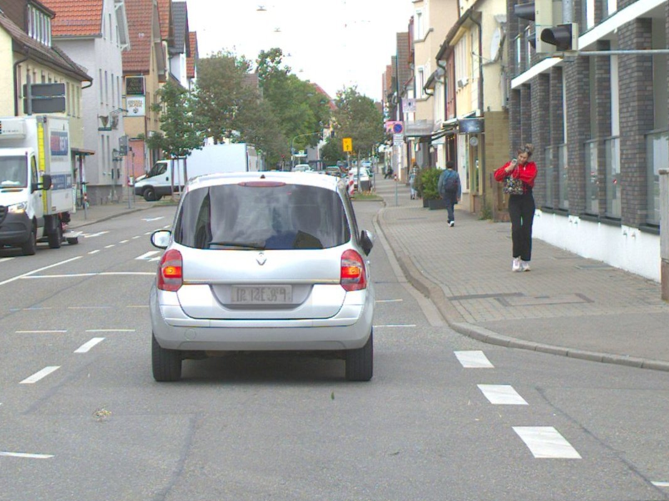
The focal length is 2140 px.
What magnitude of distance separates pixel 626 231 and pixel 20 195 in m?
16.9

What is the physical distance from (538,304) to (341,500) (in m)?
13.2

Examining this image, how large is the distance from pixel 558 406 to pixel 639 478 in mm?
3820

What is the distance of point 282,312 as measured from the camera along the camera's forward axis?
49.0ft

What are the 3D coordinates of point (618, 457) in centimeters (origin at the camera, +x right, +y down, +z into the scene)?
(151, 109, 1141)

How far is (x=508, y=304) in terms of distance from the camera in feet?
77.0

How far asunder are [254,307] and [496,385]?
6.51 ft

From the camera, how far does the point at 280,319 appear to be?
14942 mm

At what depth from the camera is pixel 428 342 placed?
19.7 meters

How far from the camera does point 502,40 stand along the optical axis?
194ft

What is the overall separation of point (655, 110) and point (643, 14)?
68.2 inches

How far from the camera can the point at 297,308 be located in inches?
590

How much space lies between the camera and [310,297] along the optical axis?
49.3ft

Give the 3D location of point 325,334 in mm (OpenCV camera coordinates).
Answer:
(-65, 581, 14958)

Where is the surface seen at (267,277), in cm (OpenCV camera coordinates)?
(-47, 19, 1498)

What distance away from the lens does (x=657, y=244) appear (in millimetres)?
27786

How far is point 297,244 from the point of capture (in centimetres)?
1503
